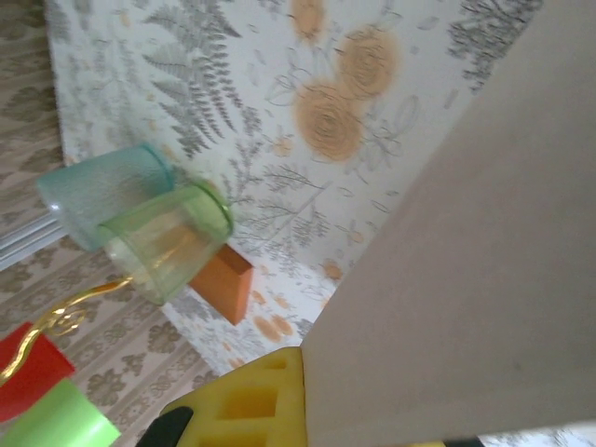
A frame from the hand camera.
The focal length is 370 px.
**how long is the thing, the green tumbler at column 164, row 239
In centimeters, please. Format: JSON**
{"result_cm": 10.8}

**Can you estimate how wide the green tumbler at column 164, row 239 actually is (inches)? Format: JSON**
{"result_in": 2.8}

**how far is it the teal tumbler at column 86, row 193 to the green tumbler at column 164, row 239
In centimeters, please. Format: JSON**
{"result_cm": 8.5}

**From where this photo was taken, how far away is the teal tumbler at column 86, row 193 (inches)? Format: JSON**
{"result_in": 11.8}

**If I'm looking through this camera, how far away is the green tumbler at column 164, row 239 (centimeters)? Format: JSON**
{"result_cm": 28.0}

